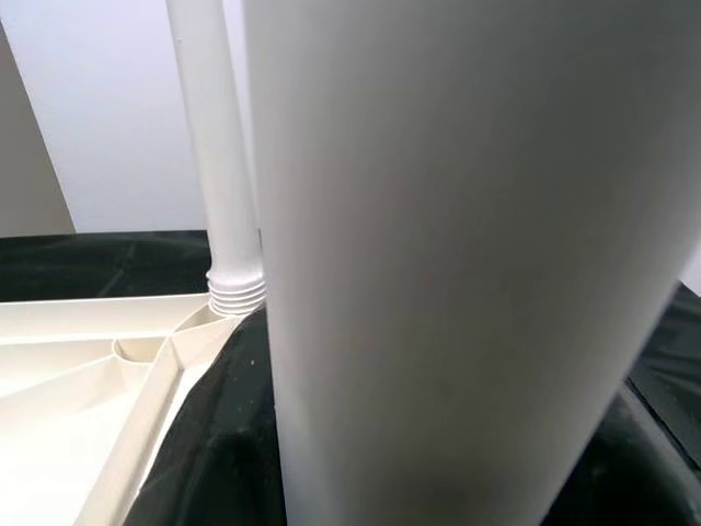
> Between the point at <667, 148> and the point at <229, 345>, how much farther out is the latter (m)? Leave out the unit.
0.026
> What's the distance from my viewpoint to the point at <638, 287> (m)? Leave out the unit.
0.052
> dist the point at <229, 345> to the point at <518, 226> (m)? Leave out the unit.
0.047
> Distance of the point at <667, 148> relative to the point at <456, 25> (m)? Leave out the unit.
0.025
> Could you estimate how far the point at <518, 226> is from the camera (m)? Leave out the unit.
0.047
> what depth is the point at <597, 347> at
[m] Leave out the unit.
0.055
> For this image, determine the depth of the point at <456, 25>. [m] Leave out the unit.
0.040
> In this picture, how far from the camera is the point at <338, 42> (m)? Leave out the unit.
0.044
